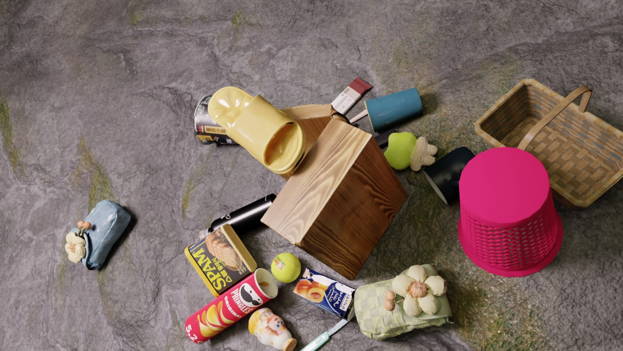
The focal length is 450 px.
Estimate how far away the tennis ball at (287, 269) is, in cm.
98.2
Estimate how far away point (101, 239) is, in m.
1.18
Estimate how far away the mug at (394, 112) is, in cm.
103.3
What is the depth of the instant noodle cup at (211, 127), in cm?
120.3
